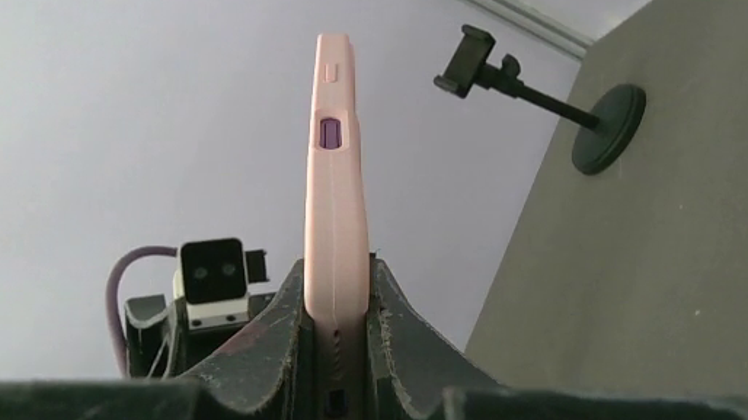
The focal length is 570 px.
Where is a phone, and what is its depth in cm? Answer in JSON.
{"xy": [335, 204], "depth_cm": 11.8}
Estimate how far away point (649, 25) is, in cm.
69.3
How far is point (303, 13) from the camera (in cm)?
85.9
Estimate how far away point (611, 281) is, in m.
0.51
